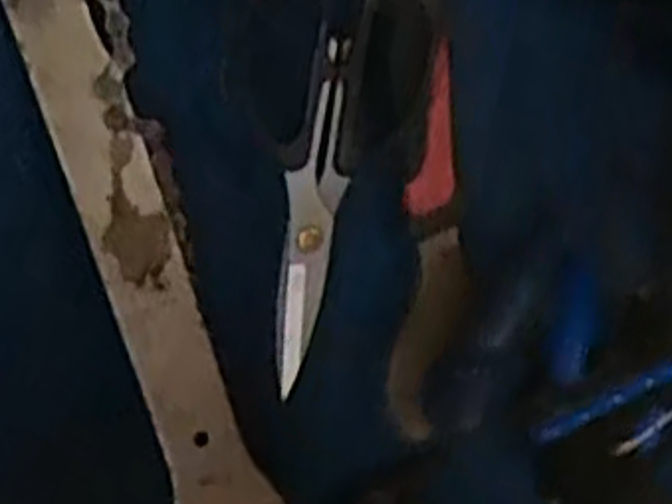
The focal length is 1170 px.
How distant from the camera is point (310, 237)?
493 millimetres

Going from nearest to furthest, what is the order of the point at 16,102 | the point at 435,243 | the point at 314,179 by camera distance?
the point at 16,102 < the point at 314,179 < the point at 435,243

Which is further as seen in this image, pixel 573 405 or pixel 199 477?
pixel 573 405

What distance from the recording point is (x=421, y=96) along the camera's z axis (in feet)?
1.665

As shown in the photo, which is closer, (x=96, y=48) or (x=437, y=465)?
(x=96, y=48)

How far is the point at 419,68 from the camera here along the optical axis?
0.496 metres

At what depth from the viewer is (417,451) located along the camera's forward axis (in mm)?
586

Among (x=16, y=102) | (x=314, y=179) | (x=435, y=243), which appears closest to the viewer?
(x=16, y=102)

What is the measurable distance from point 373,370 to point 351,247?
2.71 inches

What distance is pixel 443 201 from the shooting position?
548 mm

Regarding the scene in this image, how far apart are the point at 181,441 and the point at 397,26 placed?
18.9 cm

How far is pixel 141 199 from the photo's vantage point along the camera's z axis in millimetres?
456

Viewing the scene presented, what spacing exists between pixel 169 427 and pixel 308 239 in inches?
3.78

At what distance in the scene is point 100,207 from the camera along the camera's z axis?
0.452 metres

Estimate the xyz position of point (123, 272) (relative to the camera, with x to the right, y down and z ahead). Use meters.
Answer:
(-0.082, 0.008, 0.458)

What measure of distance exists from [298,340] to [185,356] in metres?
0.062

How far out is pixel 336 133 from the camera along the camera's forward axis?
1.614ft

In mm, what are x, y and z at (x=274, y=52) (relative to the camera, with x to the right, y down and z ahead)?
(-25, -81, 473)

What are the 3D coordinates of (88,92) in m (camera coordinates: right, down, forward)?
(-0.094, -0.061, 0.447)

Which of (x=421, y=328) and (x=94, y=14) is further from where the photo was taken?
(x=421, y=328)

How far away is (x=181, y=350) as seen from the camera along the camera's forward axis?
0.466 m

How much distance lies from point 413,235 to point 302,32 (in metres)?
0.121
